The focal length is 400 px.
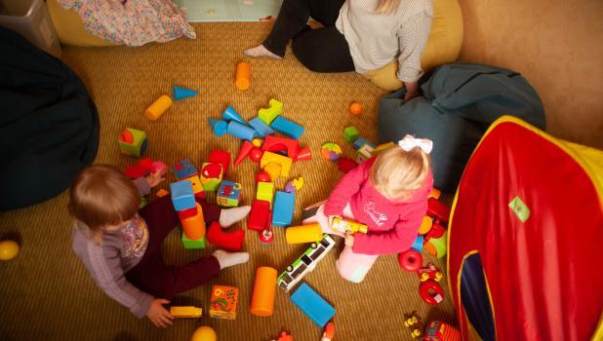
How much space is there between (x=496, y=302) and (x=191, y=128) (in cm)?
111

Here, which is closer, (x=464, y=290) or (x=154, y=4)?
(x=464, y=290)

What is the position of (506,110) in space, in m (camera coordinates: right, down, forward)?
(0.65, -0.19, 1.26)

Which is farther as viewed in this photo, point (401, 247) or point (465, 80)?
point (465, 80)

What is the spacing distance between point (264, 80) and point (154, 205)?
2.46 ft

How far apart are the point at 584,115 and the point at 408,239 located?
68cm

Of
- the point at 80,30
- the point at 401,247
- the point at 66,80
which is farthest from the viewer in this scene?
the point at 80,30

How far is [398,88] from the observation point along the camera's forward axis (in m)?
1.63

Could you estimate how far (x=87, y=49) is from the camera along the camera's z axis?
5.41 ft

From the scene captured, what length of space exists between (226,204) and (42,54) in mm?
748

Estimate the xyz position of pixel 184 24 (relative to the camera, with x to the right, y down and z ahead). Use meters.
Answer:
(-0.49, -0.62, 1.70)

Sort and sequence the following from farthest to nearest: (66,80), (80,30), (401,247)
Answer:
(80,30) > (66,80) > (401,247)

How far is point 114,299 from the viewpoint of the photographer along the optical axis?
1.01 m

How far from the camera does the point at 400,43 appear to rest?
1.45m

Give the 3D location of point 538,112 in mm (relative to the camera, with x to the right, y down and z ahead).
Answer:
(726, -178, 1230)

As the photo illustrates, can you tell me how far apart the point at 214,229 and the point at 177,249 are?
0.13 m

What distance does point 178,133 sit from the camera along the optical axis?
1.44m

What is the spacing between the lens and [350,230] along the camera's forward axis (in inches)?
42.4

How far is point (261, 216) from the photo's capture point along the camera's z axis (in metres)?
1.25

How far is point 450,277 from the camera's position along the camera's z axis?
3.91 feet

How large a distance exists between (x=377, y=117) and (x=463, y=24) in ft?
1.76

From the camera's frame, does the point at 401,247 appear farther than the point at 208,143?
No

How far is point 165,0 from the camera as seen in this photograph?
1662 mm
